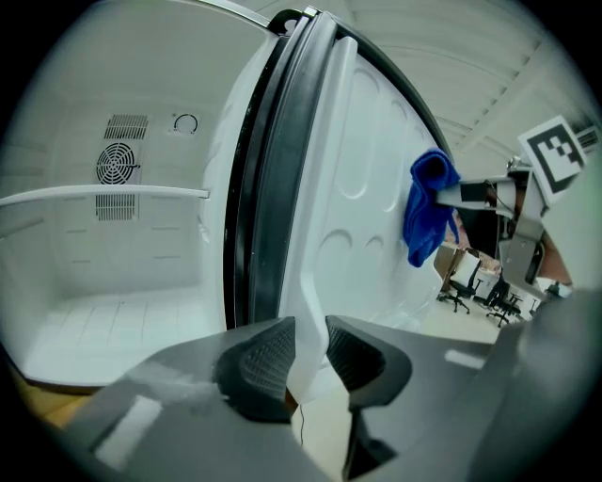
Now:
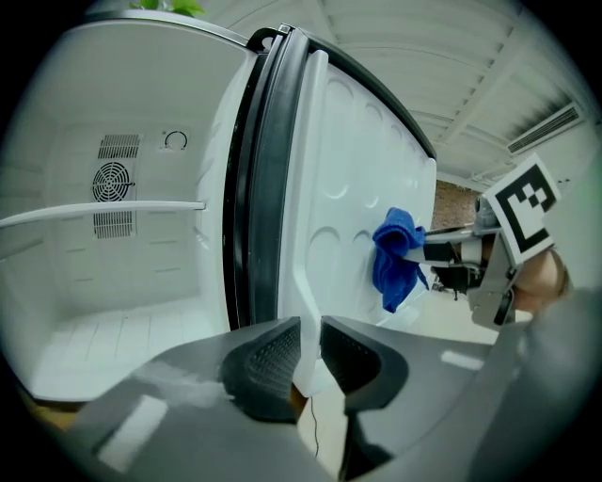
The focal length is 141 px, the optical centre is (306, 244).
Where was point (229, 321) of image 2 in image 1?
[225, 319]
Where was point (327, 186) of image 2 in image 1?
[345, 185]
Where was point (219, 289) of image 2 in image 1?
[217, 286]
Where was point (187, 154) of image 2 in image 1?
[196, 139]
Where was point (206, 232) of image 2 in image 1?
[207, 224]
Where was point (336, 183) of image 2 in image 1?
[354, 181]
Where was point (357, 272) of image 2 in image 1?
[365, 279]
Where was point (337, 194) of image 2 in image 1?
[354, 194]
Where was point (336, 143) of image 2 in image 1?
[358, 138]
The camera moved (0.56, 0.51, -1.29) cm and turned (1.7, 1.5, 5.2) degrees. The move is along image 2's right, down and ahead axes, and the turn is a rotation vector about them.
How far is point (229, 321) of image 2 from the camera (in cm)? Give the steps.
In image 1: (225, 319)
Lens distortion: too large to triangulate
Estimated depth ≈ 14.5 cm
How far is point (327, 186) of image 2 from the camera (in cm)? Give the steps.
In image 1: (345, 185)
Lens distortion: small
Corrected for the turn = (345, 185) rotated by (-1.7, -1.5, -5.2) degrees = (335, 187)
Disparity in x = 335 - 327 = 8 px, too small to triangulate
Estimated depth ≈ 13.4 cm
